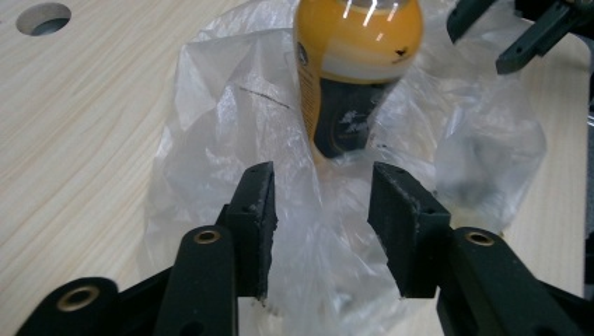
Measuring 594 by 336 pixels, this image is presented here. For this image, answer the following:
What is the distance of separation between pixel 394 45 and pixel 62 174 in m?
0.248

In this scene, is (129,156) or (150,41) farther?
(150,41)

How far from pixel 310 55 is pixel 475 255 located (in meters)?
0.105

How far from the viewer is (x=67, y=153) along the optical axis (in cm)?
23.7

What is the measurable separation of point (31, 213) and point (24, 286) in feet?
0.165

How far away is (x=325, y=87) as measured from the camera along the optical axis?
14.6 cm

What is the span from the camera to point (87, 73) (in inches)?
10.79

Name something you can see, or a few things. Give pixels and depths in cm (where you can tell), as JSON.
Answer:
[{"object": "bag", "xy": [231, 126]}, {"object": "bottle", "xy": [357, 69], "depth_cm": 13.1}]

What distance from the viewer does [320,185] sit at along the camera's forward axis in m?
0.181

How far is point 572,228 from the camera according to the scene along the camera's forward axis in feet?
0.750

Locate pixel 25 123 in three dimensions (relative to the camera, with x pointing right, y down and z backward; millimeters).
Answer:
(-222, -36, -247)

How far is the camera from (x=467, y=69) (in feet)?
0.956

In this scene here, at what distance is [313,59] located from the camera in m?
0.136

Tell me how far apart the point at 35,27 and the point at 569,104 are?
53.1 centimetres

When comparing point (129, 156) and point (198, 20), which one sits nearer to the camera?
point (129, 156)

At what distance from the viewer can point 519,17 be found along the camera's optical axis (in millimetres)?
290

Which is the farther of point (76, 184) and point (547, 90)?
point (547, 90)

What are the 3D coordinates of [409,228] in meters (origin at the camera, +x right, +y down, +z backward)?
(0.028, 0.015, -0.076)
